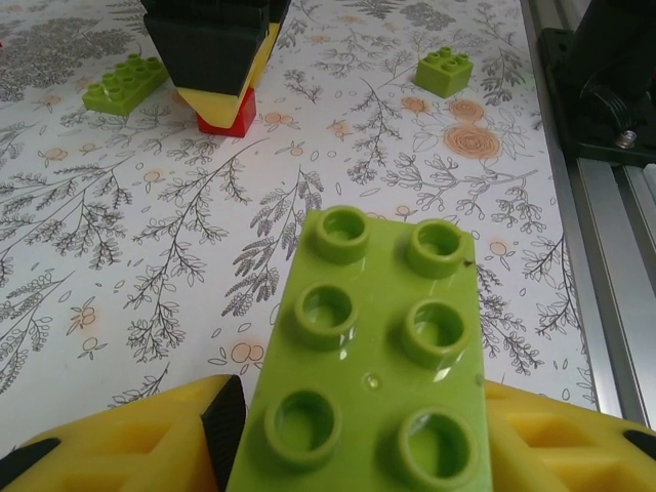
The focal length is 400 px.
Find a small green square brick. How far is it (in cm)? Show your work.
Position in the image: (444, 72)
Edge pixels: (419, 60), (468, 82)
Size in pixels = √((468 − 419)² + (82 − 60)²) = 54 px
Real size ≈ 4.3 cm
Depth = focal length × real size ÷ size in pixels = 400 × 4.3 ÷ 54 = 31.9 cm
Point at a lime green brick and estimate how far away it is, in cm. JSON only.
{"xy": [374, 359], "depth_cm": 6.2}
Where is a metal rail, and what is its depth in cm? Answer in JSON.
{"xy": [605, 256], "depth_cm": 21.2}
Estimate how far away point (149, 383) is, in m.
0.158
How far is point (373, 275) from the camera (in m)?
0.071
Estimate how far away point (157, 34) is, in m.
0.202
